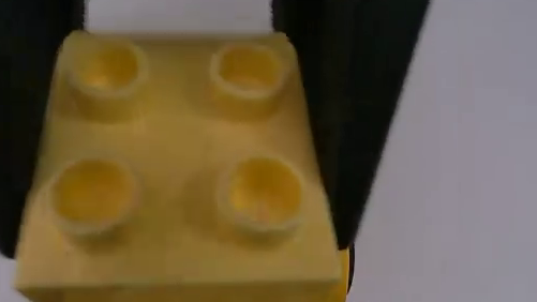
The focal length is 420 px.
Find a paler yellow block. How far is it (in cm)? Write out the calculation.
Position in the image: (177, 210)
Endpoints: (34, 180), (319, 180)
Size in the image = 319 - 34 = 285 px
Real size ~ 3.4 cm
Distance from the camera = focal length * real size / size in the image = 420 * 3.4 / 285 = 5.0 cm
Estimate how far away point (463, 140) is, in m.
0.132
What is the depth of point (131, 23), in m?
0.170
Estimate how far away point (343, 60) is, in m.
0.045
